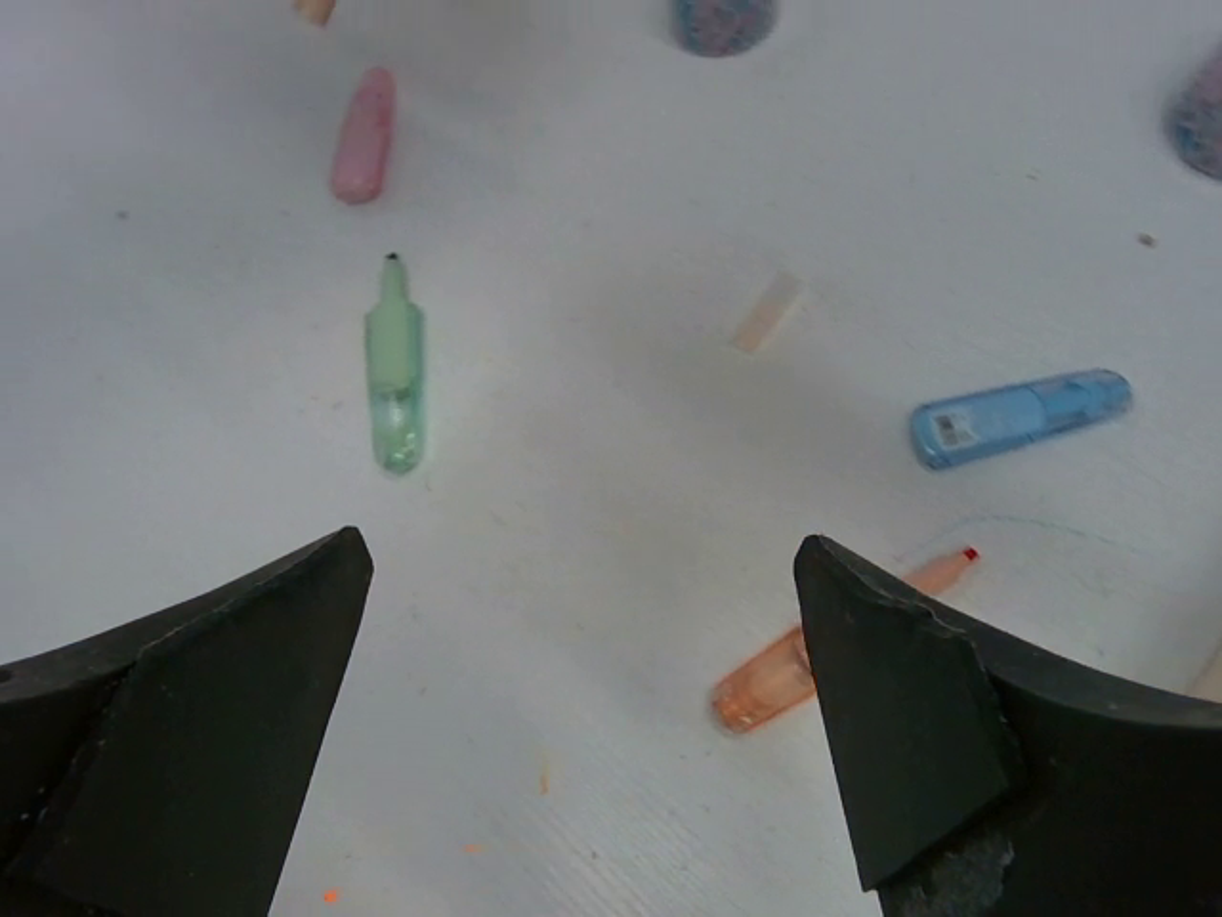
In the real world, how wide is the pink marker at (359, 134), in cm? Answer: approximately 3 centimetres
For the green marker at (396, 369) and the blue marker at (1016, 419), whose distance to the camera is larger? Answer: the green marker
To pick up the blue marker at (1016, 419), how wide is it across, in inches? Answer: approximately 1 inch
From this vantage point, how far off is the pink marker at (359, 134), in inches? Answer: approximately 16 inches
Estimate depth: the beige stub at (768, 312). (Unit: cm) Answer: approximately 34 centimetres
